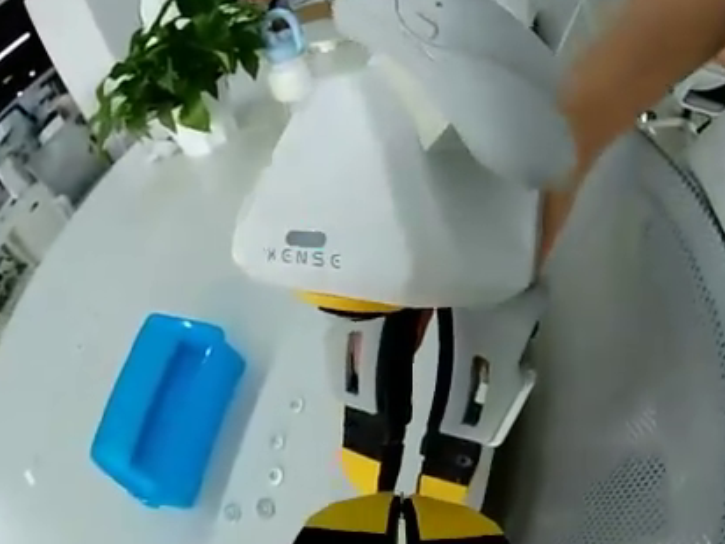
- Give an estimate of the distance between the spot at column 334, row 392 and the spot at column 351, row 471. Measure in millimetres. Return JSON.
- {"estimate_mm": 42}
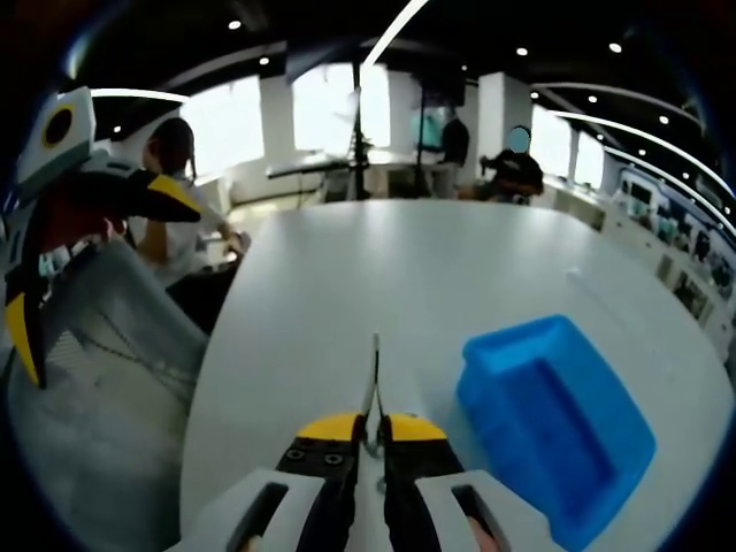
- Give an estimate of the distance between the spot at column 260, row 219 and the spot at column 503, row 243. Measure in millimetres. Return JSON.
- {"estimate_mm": 3211}
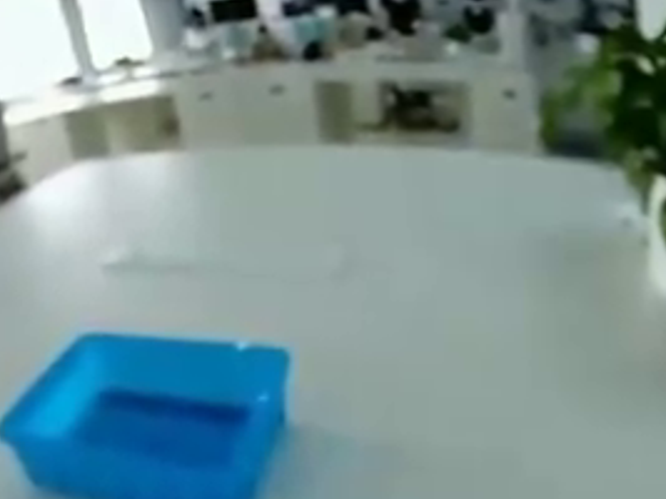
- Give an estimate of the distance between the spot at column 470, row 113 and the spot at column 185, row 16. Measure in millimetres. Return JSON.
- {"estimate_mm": 3973}
